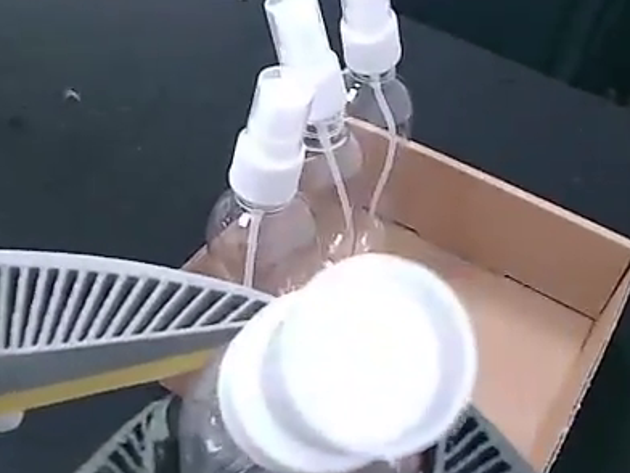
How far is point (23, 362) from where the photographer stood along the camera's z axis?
0.465 ft

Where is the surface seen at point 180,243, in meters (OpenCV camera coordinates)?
(-0.065, 0.004, 0.356)

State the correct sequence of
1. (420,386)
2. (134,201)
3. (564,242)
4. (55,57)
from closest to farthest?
(420,386) → (564,242) → (134,201) → (55,57)

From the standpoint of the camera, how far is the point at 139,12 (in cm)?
47.1

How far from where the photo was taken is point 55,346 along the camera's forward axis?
143mm

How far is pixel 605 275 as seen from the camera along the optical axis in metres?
0.317

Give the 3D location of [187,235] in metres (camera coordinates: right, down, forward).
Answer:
(-0.062, 0.000, 0.360)

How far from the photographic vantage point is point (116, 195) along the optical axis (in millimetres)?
374

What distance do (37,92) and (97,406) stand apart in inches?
7.88

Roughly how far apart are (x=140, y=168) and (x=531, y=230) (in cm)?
19.9

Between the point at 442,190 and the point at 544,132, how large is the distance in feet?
0.301

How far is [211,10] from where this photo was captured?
0.475 metres

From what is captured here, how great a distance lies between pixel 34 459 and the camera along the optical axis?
29.2 centimetres

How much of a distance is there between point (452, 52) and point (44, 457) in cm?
31.7

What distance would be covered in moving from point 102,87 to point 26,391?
0.307 metres

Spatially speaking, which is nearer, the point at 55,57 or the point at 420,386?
the point at 420,386

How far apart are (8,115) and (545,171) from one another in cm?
29.0

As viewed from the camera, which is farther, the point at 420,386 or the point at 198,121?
the point at 198,121

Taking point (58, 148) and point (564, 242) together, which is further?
point (58, 148)

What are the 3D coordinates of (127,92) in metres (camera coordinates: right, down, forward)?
(-0.105, -0.081, 0.423)

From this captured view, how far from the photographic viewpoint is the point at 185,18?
1.535ft

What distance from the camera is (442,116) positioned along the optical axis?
16.13 inches

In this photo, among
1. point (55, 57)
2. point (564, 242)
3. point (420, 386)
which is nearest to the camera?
point (420, 386)
